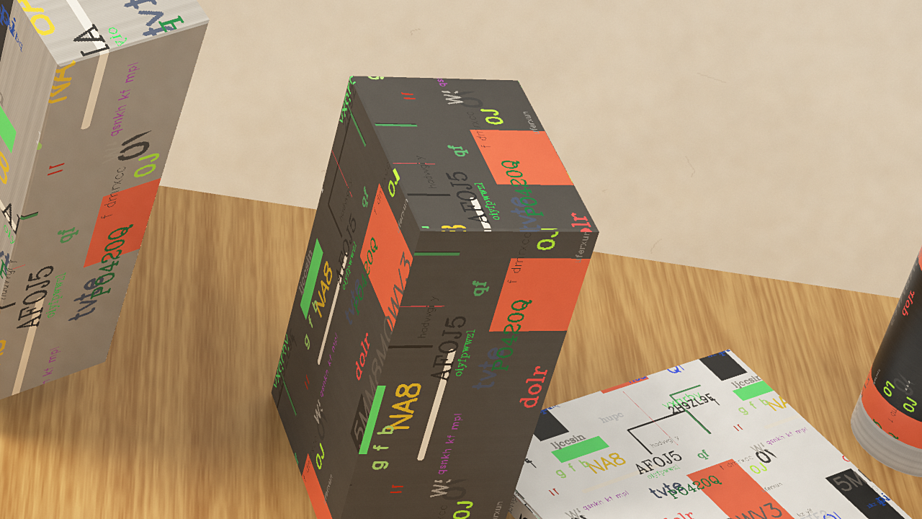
Along the camera's viewing axis, the box at (430, 300) is 963 mm out.
The distance from the camera to the spot at pixel (207, 0) is 1562 mm.
From where the picture was taken, the spot at pixel (888, 490) is about 1144 mm away.
In this image, the depth of the spot at pixel (518, 431) is roughly 1018 mm.
